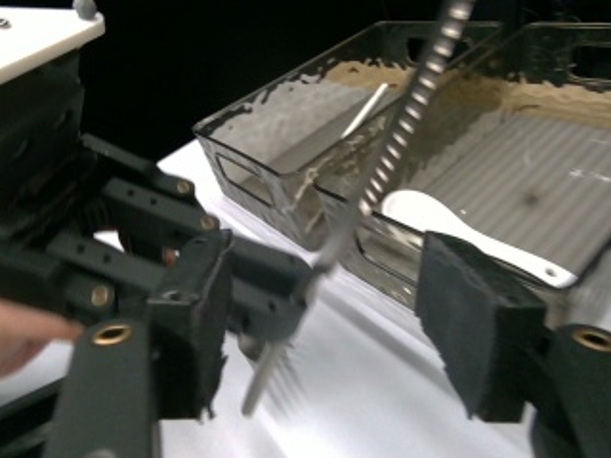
Please tell me the depth of the spot at (316, 371) as seen from the camera.
=> 252 mm
Report the point-to-point distance between the spot at (566, 138) and the spot at (140, 237).
=> 344 mm
Please tell me the depth of the spot at (184, 395) as seen from the camera.
=> 72 mm
Is the spot at (600, 73) nearer the camera than the spot at (566, 138), or is it the reverse?
=> The spot at (566, 138)
Which has the lower depth value, the spot at (140, 237) or the spot at (390, 105)?
=> The spot at (140, 237)
Work out how far the spot at (375, 35) is from the camera's viewpoint.
=> 478 mm
How much is the distance from the spot at (375, 35) to the spot at (184, 395)?
=> 489 mm
